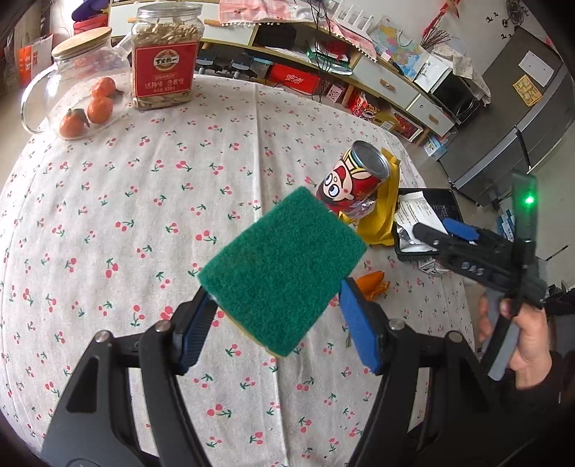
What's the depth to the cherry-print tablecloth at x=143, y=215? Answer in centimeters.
17.7 centimeters
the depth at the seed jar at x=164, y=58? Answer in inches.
7.1 inches
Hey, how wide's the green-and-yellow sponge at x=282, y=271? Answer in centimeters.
5.6 centimeters
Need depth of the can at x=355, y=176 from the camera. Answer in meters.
0.204 meters
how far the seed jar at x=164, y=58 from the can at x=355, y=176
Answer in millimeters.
263 millimeters
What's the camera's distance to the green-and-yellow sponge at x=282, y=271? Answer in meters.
0.104 meters
